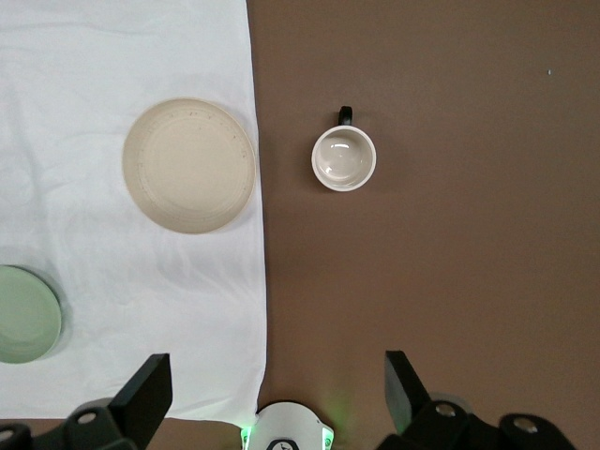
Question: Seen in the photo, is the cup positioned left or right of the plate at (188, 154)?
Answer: Right

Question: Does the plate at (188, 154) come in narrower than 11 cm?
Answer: No

